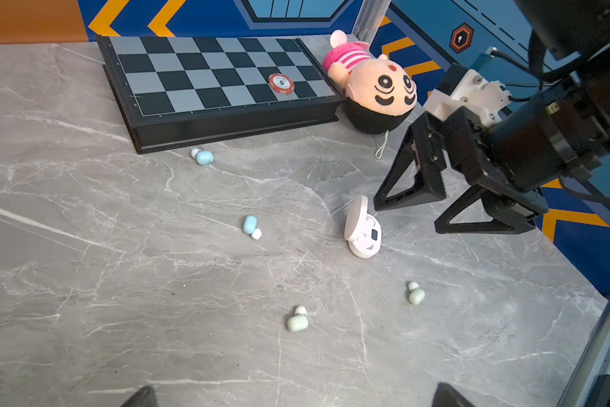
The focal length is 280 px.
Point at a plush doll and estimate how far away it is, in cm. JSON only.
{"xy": [377, 84], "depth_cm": 42.1}
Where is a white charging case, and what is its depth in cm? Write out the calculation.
Position in the image: (363, 230)
Opposite edges: (350, 205), (373, 254)
Size in pixels = √((373 - 350)² + (254 - 205)²) = 54 px
Physical size ≈ 6.8 cm
Distance from the camera = focal length · physical size / size in pixels = 280 · 6.8 / 54 = 35.3 cm
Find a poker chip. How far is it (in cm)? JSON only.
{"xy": [282, 84], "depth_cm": 41.7}
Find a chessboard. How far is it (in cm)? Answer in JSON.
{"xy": [198, 90], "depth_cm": 36.4}
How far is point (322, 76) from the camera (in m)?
0.469
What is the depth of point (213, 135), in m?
0.373
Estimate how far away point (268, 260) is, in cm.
31.8
